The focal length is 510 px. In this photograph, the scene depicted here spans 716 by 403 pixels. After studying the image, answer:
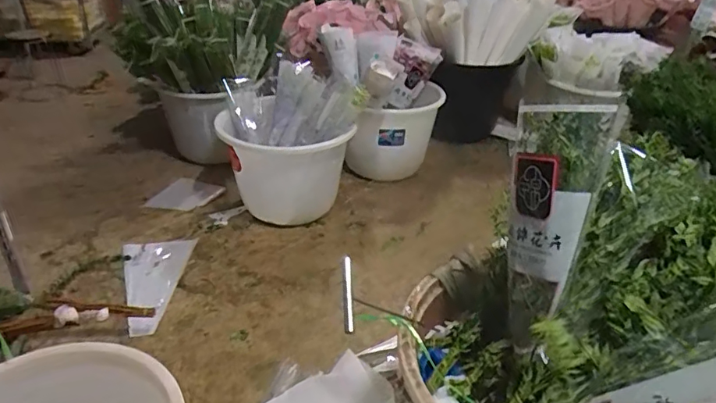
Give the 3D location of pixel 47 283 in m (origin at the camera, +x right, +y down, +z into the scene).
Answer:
(-1.312, 0.344, 2.173)

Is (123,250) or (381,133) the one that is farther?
(381,133)

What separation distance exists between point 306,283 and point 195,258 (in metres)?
0.563

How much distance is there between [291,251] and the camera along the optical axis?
2.408 meters

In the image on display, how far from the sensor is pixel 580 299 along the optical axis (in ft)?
3.680

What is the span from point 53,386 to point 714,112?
2.440 metres

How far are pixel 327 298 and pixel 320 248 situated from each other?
0.368 m

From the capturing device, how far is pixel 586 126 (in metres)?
1.060

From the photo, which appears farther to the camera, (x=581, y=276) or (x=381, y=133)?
(x=381, y=133)

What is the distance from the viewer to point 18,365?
4.082 ft

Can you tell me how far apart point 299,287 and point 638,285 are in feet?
4.564

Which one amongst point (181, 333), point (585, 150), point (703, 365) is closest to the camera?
point (703, 365)

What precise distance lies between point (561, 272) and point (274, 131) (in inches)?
84.12

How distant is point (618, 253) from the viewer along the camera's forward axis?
1107 millimetres

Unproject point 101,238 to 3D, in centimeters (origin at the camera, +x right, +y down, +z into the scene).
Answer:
(-121.7, 17.6, 244.5)

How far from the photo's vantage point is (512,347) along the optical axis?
3.821ft

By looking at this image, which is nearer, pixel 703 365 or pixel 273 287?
pixel 703 365

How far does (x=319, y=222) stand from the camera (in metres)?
2.685

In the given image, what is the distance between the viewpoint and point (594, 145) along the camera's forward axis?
1066 millimetres

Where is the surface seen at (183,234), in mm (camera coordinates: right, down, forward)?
(-854, 162, 2523)

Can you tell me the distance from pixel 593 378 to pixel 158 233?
215.6 cm

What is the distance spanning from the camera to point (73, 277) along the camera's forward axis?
2.185 meters

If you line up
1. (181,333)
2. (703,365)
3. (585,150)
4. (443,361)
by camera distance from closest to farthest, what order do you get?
(703,365) → (585,150) → (443,361) → (181,333)
